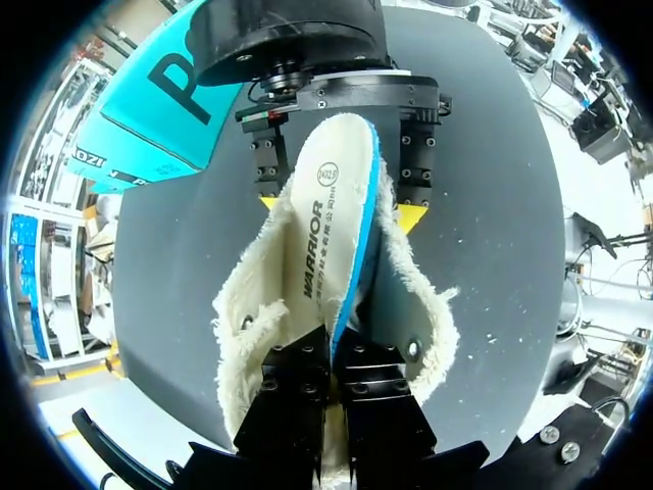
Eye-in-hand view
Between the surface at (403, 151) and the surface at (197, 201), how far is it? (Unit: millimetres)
~213 mm

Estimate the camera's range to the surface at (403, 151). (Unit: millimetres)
~108 mm

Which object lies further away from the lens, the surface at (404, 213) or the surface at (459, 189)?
the surface at (459, 189)

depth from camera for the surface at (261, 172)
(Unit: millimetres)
~139 mm

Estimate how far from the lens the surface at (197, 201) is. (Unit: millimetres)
~202 mm

